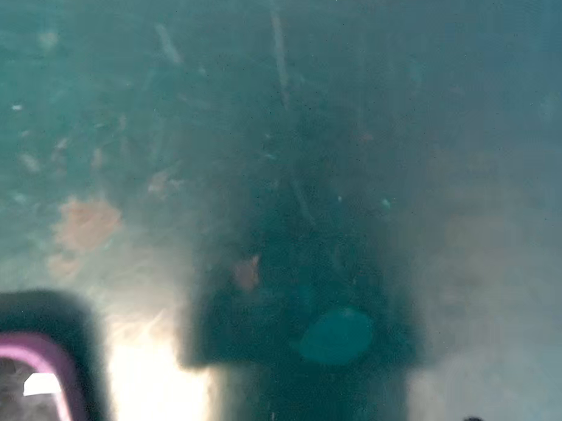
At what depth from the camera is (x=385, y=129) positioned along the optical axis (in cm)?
9.5

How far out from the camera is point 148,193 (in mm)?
100

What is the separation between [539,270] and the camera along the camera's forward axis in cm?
10.0

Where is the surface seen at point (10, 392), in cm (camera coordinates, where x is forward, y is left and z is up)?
(10.9, 7.1, -4.5)

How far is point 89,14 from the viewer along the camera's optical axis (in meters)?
0.092

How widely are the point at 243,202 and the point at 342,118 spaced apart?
30 millimetres

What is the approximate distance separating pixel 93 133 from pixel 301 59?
0.168 ft

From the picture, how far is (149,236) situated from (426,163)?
69 millimetres

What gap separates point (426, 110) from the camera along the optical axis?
0.306ft

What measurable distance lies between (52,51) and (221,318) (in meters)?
0.071

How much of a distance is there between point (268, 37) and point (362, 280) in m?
0.059

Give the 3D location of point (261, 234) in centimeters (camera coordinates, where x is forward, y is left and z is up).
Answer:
(10.1, 0.5, -0.6)

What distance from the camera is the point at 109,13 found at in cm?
9.2

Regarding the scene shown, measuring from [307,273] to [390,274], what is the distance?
0.021m

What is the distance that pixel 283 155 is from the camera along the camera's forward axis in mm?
96

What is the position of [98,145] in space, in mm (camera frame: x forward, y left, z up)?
(98, 43, 14)

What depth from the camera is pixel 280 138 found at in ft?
0.312

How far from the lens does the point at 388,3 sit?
0.291ft
